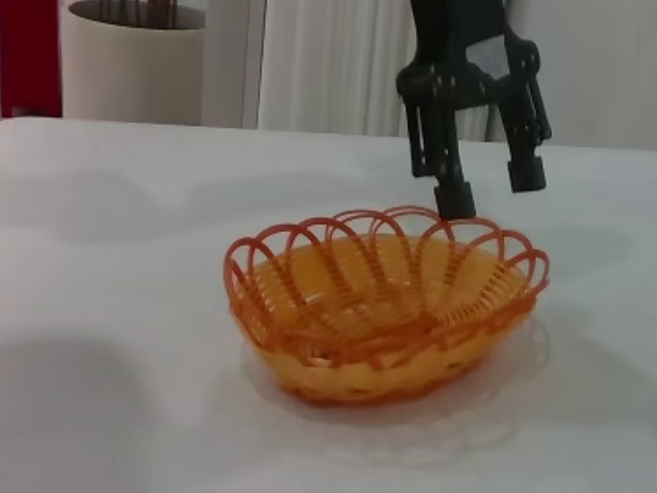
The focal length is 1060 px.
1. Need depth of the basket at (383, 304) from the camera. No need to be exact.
551 millimeters
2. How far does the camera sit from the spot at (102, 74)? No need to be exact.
2569 millimeters
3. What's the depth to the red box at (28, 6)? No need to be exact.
3228 millimeters
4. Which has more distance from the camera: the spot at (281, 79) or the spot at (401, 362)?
The spot at (281, 79)
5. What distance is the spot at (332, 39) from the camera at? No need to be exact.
2046 millimeters
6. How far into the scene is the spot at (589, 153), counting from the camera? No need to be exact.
881 millimeters
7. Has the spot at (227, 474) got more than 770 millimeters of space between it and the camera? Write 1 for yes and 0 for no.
0
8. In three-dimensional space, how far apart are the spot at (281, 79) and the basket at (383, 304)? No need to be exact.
1558 millimeters
